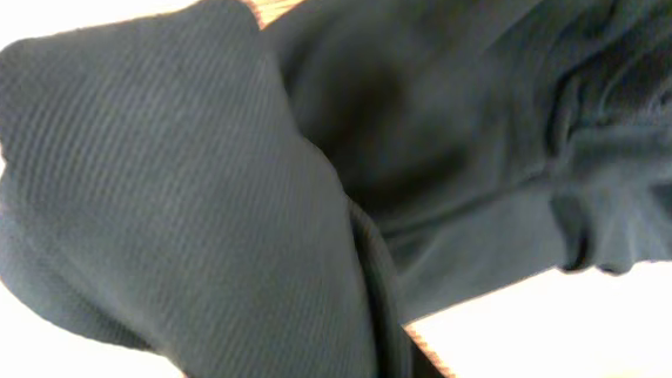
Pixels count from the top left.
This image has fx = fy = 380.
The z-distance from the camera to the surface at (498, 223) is 207 millimeters.
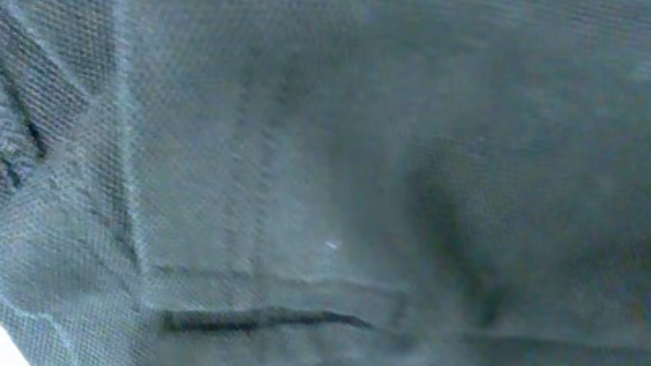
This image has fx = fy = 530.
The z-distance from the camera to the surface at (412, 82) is 96 millimeters.
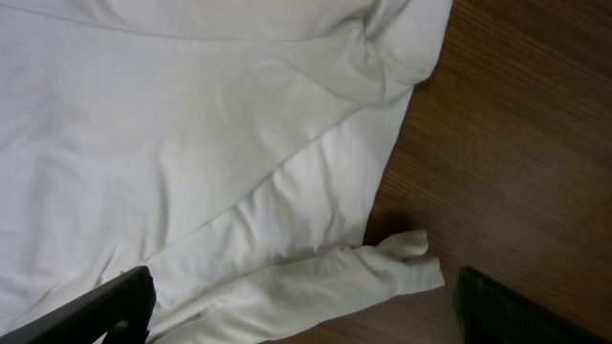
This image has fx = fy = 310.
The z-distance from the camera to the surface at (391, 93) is 164 millimeters.
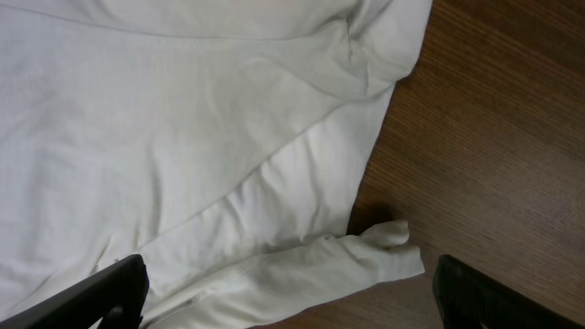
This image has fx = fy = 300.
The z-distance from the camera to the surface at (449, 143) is 188 millimeters.
